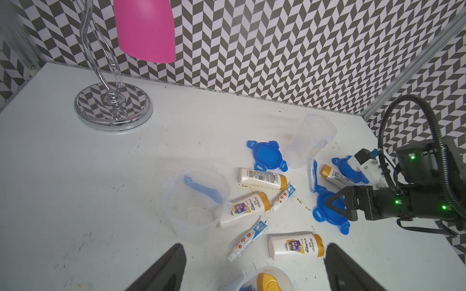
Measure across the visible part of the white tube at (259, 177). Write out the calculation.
Real size ≈ 12.2 cm
Opposite edges: (239, 174), (286, 182)
Apparent size = √((286 − 239)² + (182 − 174)²) = 48 px
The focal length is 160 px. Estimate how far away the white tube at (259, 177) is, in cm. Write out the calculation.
Depth = focal length × real size ÷ apparent size = 160 × 12.2 ÷ 48 = 40.7 cm
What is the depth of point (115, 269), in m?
0.251
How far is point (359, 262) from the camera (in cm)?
37.5
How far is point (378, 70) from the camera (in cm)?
64.7
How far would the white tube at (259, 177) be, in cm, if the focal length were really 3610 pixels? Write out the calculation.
Depth = focal length × real size ÷ apparent size = 3610 × 12.2 ÷ 48 = 917.5 cm
